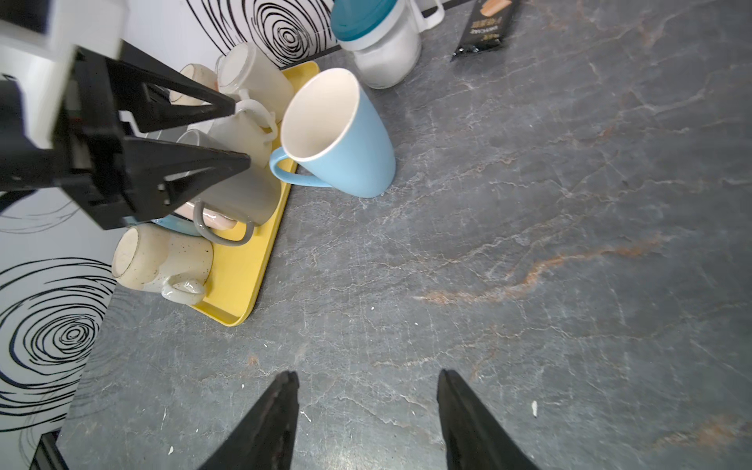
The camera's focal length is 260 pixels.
Turn the image a quarter turn anticlockwise: which of the black packet at (497, 15) or the light-blue mug at (356, 149) is then nearer the right-hand edge?
The light-blue mug.
With x increasing rightward in the image, would sorting the list [the light-blue mug at (356, 149), the black packet at (497, 15)] by ascending x leave it unchanged?
Yes.
After rotating the image 360 degrees, does the light-blue mug at (356, 149) appear to the left of the black packet at (497, 15)?
Yes.
Is the claim 'the light-blue mug at (356, 149) is nearer the camera than the grey mug at (244, 198)' false?
No.
Taking image rows numbered from the bottom, is the row of the light-blue mug at (356, 149) minus the row of the black packet at (497, 15) negative or positive?
Negative.
